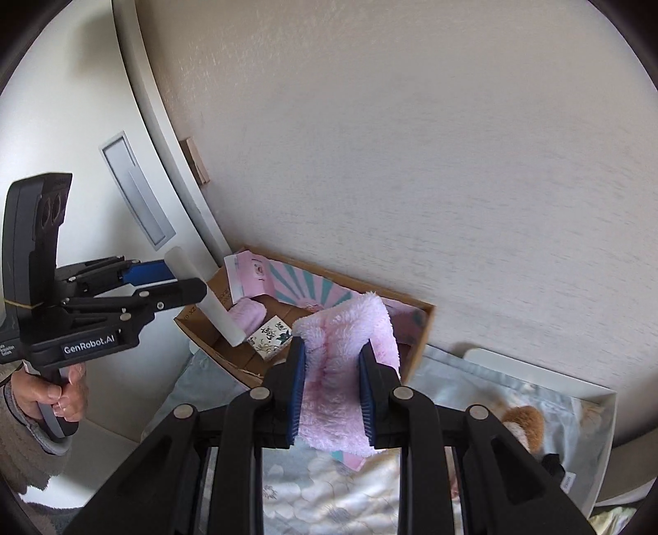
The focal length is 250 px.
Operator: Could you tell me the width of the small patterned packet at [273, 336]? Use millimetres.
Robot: It's about 59 millimetres across.
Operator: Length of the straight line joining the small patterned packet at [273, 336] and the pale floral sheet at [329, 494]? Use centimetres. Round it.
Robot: I'd say 23 centimetres.
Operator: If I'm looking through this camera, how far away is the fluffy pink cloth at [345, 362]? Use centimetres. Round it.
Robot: 11 centimetres.
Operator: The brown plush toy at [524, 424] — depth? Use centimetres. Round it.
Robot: 17 centimetres, roughly.
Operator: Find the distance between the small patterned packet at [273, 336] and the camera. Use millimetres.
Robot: Close to 344 millimetres.
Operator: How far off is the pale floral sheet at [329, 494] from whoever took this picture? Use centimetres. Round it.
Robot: The pale floral sheet at [329, 494] sits about 20 centimetres away.
